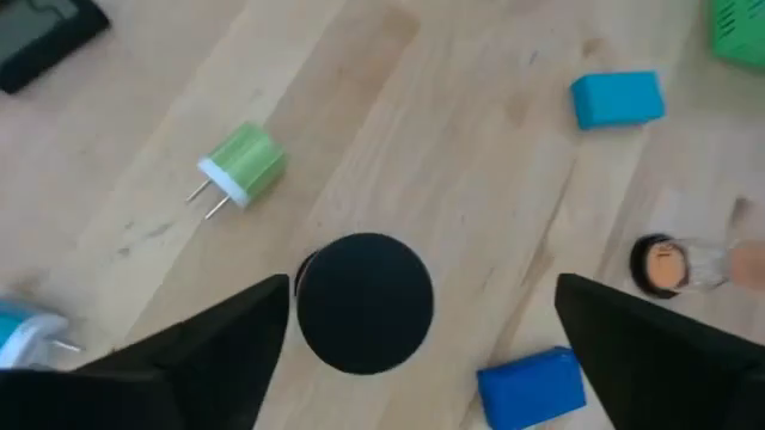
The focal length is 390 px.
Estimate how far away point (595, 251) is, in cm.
26.2
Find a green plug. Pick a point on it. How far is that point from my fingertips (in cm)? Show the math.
Where the fingertips would meet: pixel (421, 287), depth ≈ 11.0 cm
Green plug: pixel (245, 167), depth ≈ 18.6 cm
Ahead = object depth - fingertip depth = 18.6 - 11.0 = 7.6 cm
Right of the fingertips ≈ -7.7 cm
Down from the fingertips ≈ -4.4 cm
Distance = √(ahead² + right² + down²) = √(7.6² + (-7.7)² + (-4.4)²) = 11.7 cm
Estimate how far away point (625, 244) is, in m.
0.269
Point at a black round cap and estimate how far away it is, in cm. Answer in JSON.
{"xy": [363, 302], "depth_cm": 12.1}
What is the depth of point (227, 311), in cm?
8.1
